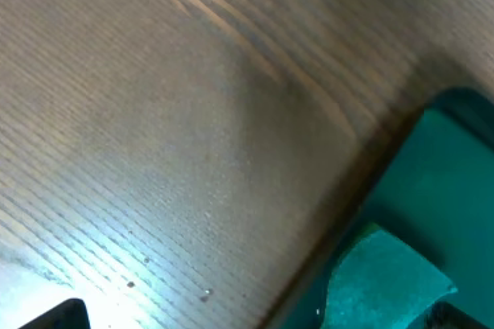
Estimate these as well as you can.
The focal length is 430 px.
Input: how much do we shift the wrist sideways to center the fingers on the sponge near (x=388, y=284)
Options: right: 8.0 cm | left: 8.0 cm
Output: right: 8.0 cm
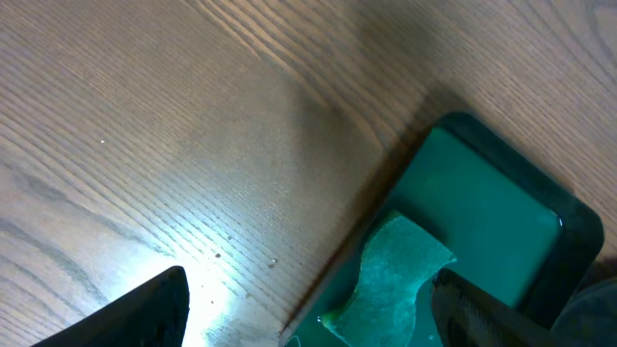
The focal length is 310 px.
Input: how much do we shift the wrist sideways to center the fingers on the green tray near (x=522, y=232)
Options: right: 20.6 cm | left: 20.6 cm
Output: right: 20.6 cm
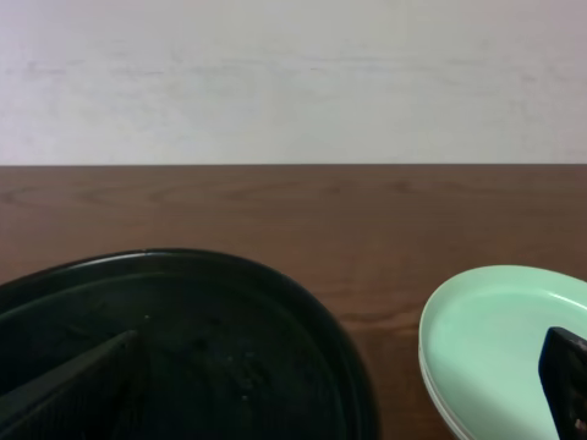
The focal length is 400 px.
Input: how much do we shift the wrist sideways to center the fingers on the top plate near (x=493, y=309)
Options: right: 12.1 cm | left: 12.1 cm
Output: right: 12.1 cm
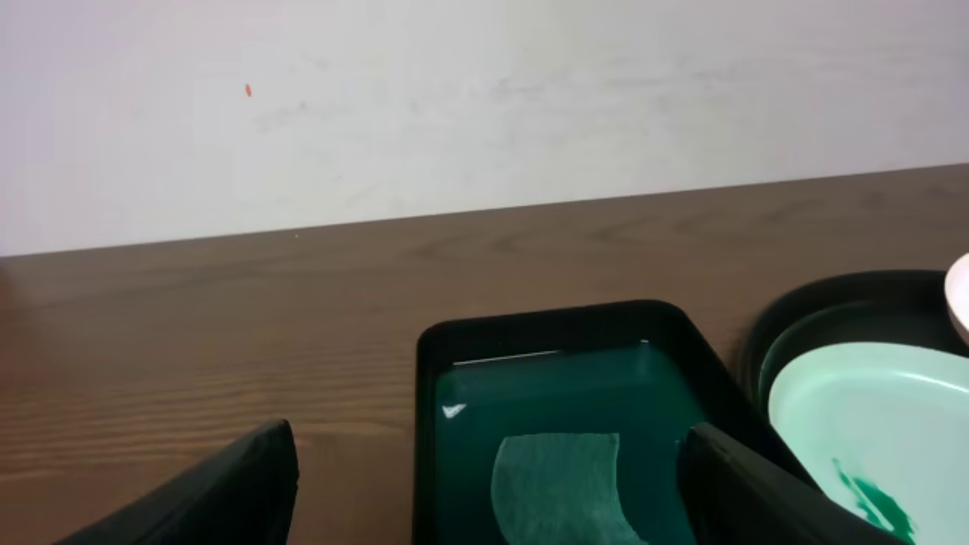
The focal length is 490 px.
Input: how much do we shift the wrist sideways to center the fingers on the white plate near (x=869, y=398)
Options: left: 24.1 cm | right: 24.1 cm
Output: right: 24.1 cm
